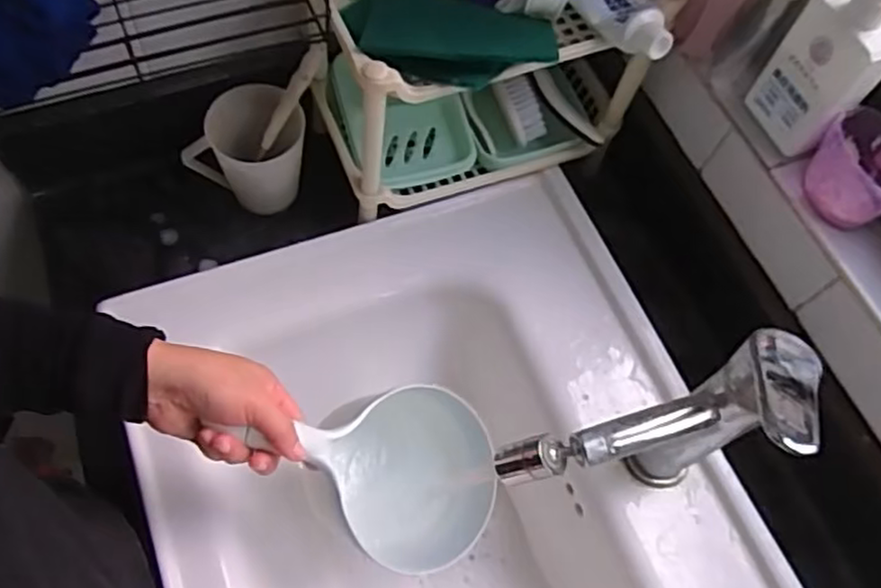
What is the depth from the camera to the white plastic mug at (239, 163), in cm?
64.7
